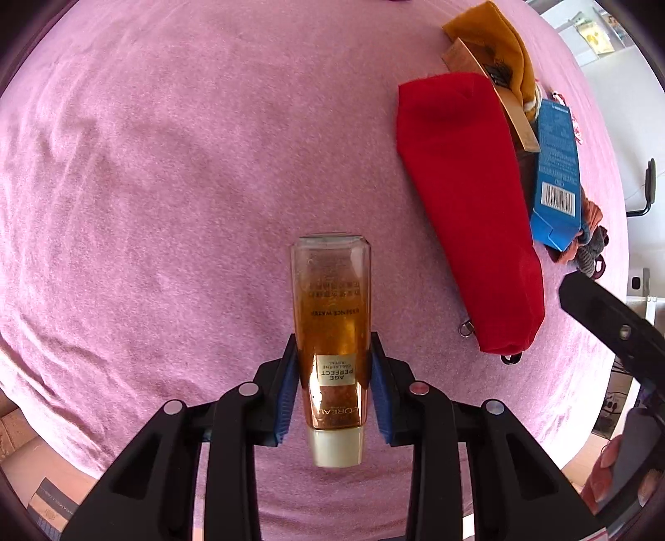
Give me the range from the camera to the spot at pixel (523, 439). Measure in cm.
approx. 4.7cm
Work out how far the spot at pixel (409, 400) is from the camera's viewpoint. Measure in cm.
approx. 7.2cm
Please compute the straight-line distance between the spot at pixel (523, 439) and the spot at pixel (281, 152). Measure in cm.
approx. 16.7cm
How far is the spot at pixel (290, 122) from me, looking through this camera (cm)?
approx. 13.2cm
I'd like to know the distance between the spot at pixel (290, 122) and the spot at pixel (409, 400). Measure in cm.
approx. 15.3cm
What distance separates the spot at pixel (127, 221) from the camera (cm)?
approx. 11.1cm
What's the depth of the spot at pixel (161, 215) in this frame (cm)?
approx. 11.6cm
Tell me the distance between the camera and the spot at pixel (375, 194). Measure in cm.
approx. 14.2cm
